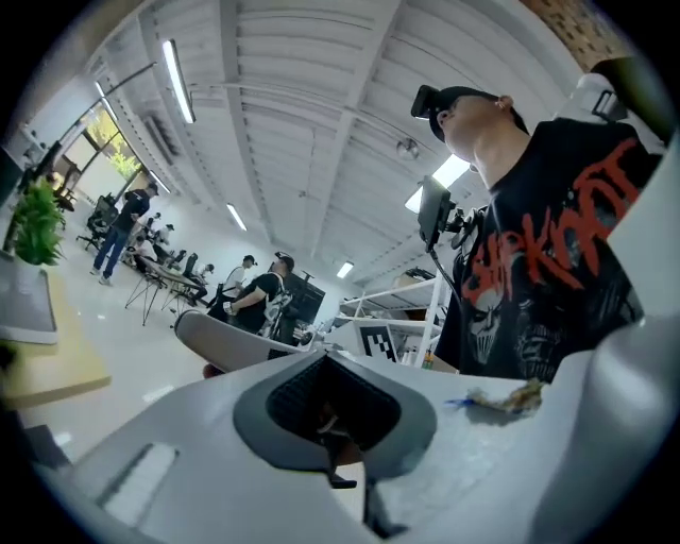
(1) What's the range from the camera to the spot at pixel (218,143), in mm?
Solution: 1913 mm
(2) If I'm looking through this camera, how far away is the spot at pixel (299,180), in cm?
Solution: 229.8 cm
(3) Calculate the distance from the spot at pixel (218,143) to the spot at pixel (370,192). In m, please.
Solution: 2.751 m
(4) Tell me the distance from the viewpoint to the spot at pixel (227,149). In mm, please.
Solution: 1997 mm
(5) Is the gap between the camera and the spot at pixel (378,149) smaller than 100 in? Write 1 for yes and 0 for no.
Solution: 1
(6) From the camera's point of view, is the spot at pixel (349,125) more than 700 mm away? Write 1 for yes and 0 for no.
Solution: 1
